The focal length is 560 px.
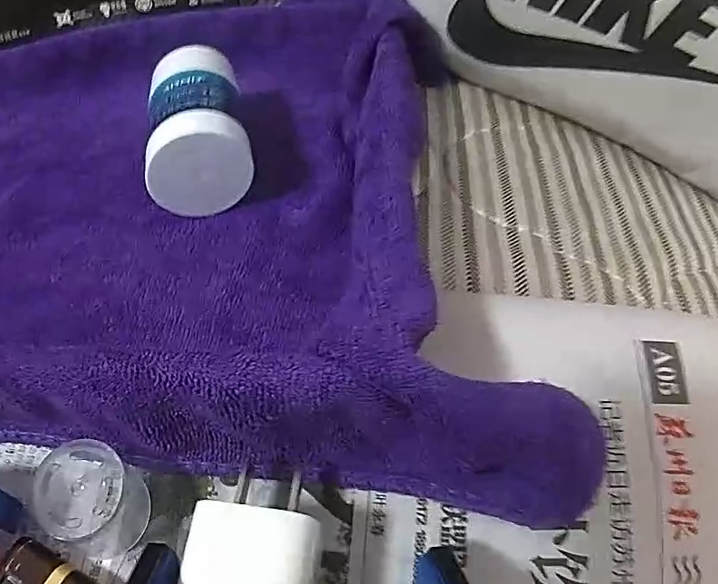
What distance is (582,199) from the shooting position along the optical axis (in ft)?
0.69

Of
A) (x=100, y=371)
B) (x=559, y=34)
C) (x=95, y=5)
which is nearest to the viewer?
(x=100, y=371)

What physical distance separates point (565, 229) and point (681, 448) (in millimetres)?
92

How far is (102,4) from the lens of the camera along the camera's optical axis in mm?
324

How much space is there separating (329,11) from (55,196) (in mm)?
147

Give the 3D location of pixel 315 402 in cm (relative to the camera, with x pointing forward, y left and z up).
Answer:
(10.8, 0.9, -2.2)

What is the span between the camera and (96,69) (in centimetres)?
25.3

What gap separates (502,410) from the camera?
108 mm

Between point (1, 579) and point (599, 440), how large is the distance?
149 millimetres

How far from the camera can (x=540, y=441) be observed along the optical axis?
0.362ft

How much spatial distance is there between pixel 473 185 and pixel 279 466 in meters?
0.14

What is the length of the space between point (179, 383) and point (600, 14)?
208 millimetres

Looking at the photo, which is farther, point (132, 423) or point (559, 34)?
point (559, 34)

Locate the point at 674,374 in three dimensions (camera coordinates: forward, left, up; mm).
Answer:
(145, -93, -19)

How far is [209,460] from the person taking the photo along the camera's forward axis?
0.12 metres

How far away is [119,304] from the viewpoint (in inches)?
6.46

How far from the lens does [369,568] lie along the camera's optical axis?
11.8cm

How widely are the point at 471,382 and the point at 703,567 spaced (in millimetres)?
84

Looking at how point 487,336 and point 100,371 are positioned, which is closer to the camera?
point 100,371

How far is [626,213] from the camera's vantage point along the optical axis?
20.6 cm

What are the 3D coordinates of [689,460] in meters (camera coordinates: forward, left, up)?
(0.129, -0.093, -0.040)

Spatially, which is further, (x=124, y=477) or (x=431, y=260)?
(x=431, y=260)

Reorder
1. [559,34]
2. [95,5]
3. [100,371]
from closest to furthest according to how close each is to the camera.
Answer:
[100,371] < [559,34] < [95,5]
